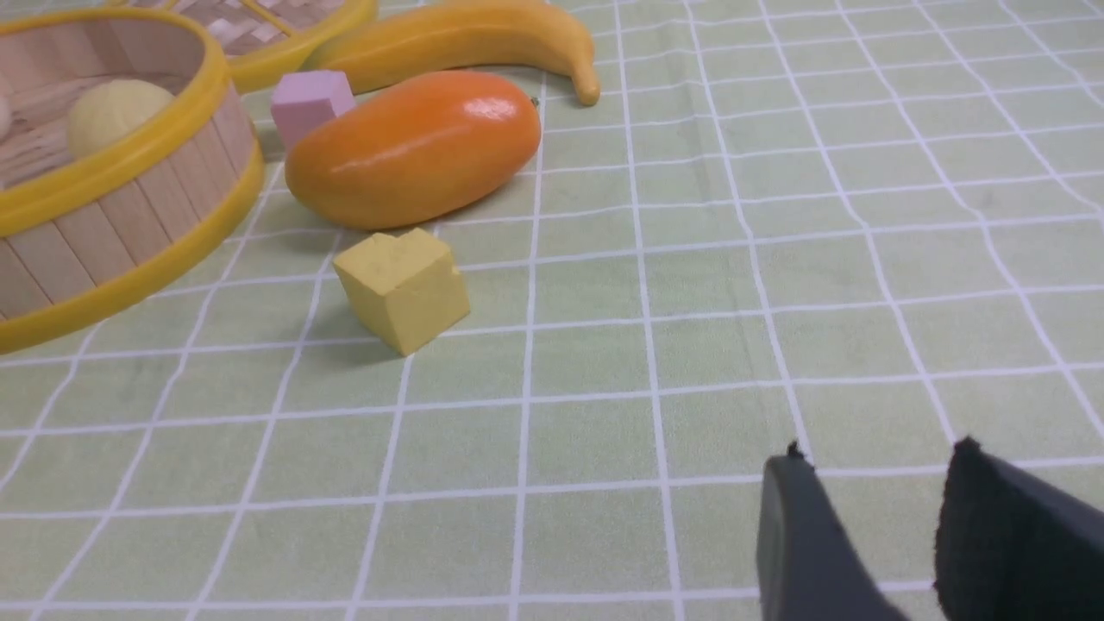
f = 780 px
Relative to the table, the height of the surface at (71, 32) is 5.7 centimetres.
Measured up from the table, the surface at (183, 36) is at 5.9 centimetres.
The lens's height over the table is 22.6 centimetres.
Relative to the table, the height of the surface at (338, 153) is 4.2 centimetres.
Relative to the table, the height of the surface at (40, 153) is 2.7 centimetres.
